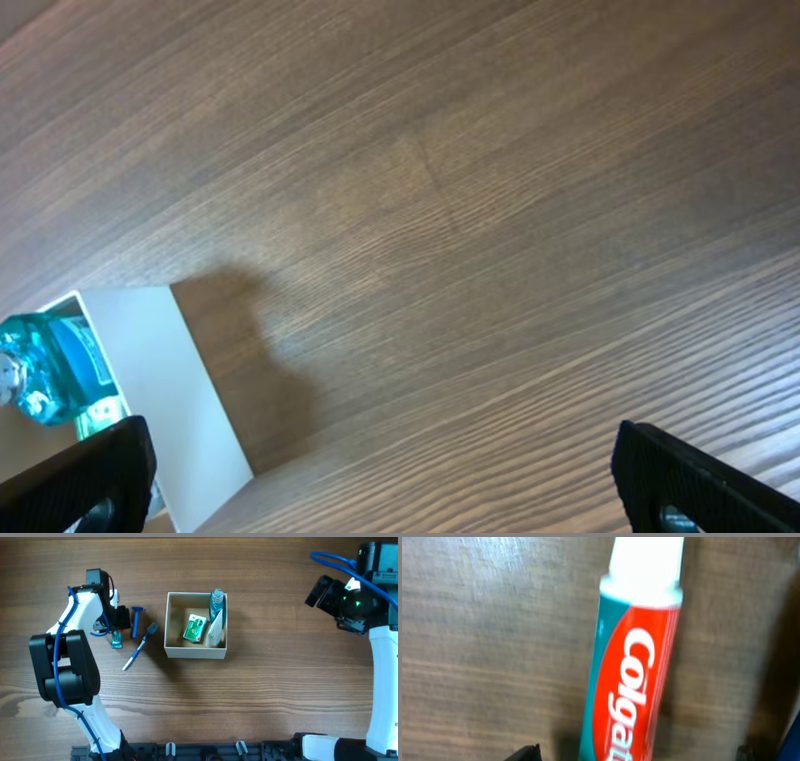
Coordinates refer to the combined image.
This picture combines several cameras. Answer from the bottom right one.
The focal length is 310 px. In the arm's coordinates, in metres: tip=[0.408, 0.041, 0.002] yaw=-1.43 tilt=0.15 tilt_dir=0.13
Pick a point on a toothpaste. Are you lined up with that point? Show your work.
Toothpaste: pixel (634, 685)
Where the gripper would land: (637, 760)
Gap right in the picture ≈ -0.001 m
Gap up in the picture ≈ 0.028 m
Picture right, in the arm's axes = (cos(yaw), sin(yaw)) = (cos(-1.43), sin(-1.43)) = (0.140, -0.990)
Picture up, in the arm's axes = (-sin(yaw), cos(yaw)) = (0.990, 0.140)
Move = gap right × picture right + gap up × picture up = -0.001 × (0.140, -0.990) + 0.028 × (0.990, 0.140) = (0.028, 0.005) m
Goal = tip + move = (0.408, 0.041) + (0.028, 0.005) = (0.436, 0.046) m
Length of the move = √(0.028² + 0.005²) = 0.028 m
Lined up (within 0.02 m)? 0.028 ≥ 0.02, so no
